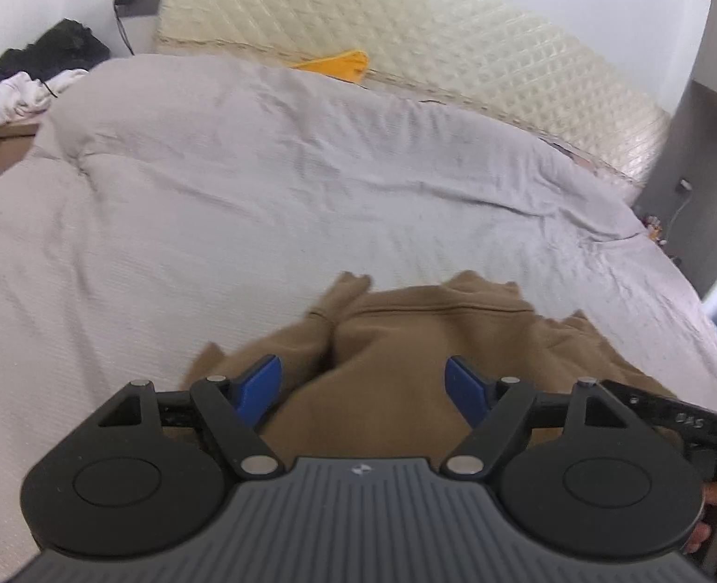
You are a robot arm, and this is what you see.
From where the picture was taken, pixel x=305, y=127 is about 55.0 cm away.
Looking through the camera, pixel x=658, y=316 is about 57.8 cm away.
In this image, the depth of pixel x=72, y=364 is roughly 20.2 cm.
